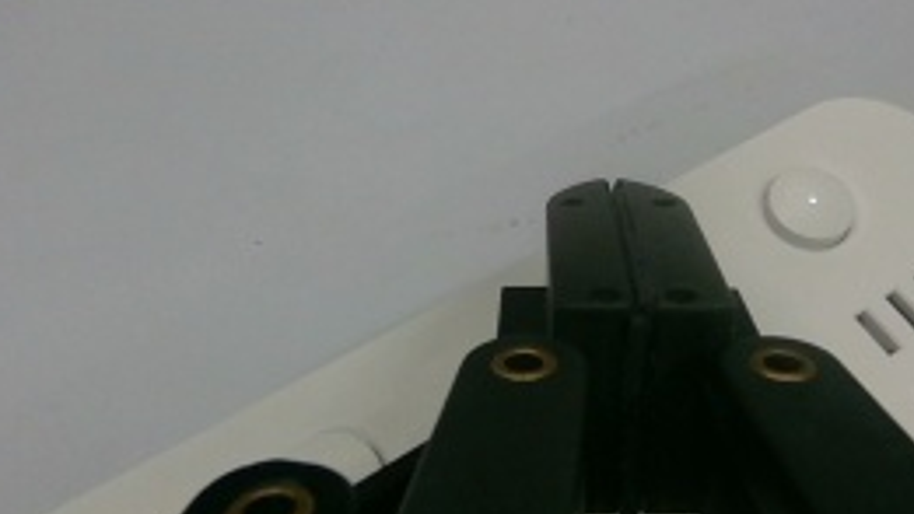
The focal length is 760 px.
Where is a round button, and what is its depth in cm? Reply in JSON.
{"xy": [807, 201], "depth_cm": 12.5}
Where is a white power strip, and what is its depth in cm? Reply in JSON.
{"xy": [887, 260], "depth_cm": 12.2}
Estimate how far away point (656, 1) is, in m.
0.197
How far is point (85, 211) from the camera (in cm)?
16.2
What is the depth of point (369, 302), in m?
0.151
